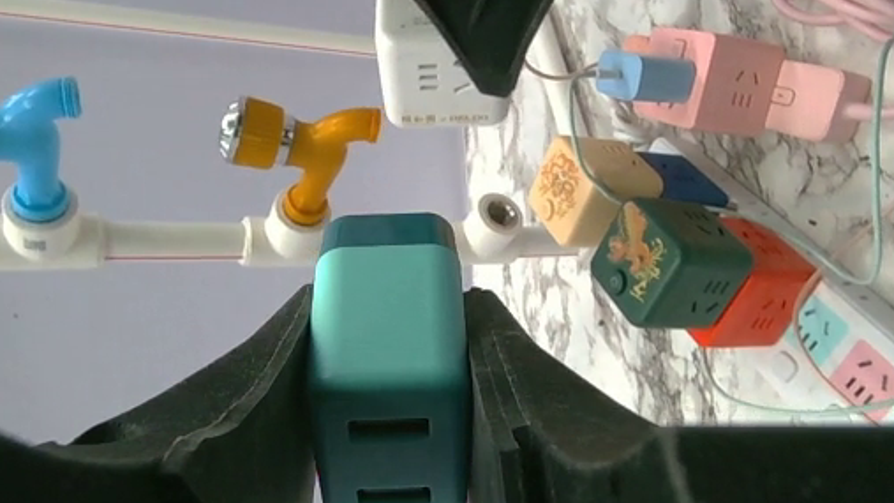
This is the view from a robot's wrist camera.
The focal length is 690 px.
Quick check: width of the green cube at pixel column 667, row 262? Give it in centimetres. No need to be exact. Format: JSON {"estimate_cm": 8}
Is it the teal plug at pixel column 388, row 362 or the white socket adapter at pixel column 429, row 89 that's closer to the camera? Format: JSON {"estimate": "teal plug"}
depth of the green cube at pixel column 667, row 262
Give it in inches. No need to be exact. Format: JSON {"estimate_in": 14}
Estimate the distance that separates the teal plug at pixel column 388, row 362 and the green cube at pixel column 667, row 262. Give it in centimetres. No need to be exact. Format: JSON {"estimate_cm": 28}
